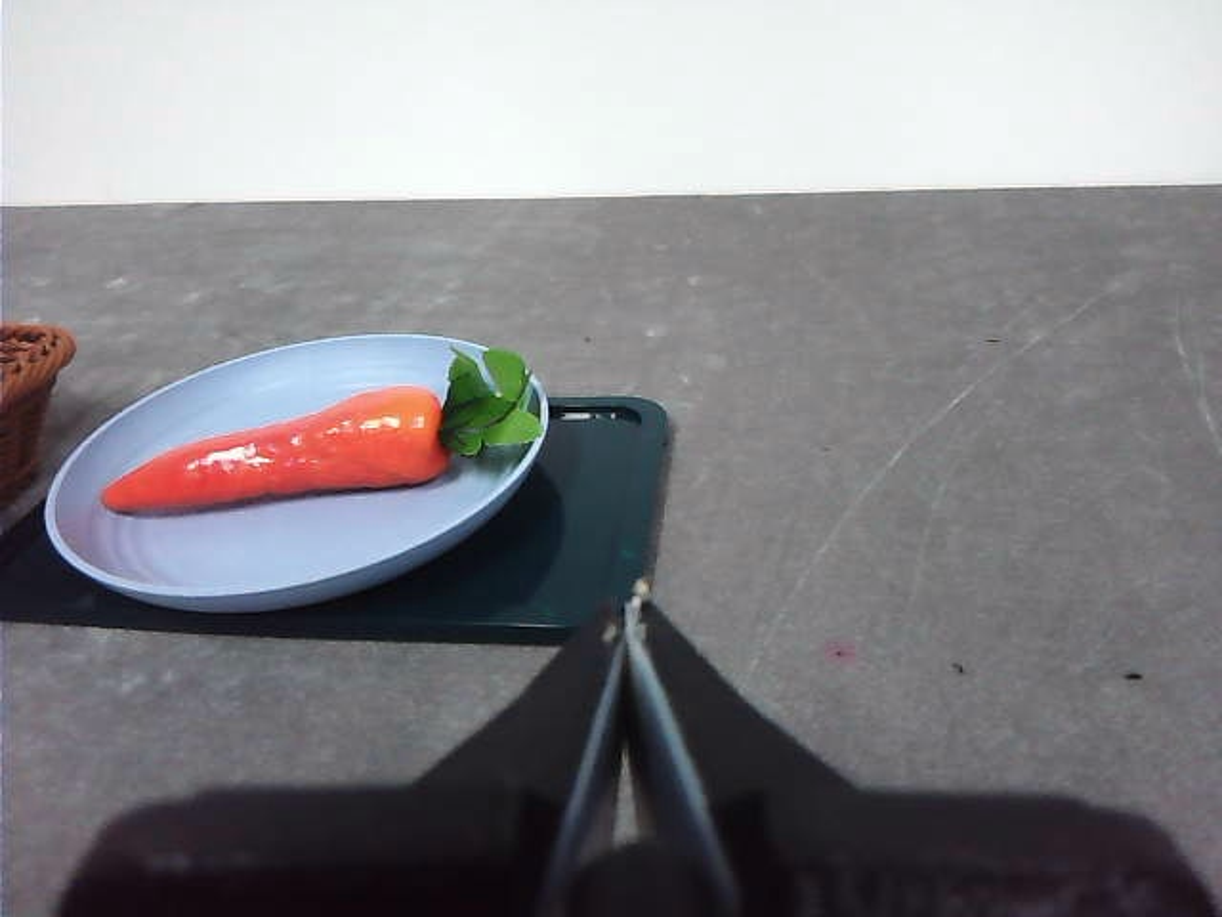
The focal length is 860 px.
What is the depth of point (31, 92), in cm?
75.7
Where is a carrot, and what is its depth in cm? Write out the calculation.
Location: (384, 438)
Edges: (160, 511), (528, 388)
Apparent span = sqrt((528 - 160)**2 + (511 - 388)**2) = 388 px
Actual span ~ 15.7 cm
Distance = focal length * actual span / apparent span = 860 * 15.7 / 388 = 34.8 cm
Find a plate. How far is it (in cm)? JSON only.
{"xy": [270, 554], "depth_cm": 33.5}
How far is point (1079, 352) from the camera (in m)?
0.46
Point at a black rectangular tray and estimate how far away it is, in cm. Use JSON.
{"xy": [566, 549], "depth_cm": 33.4}
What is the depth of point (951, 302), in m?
0.52
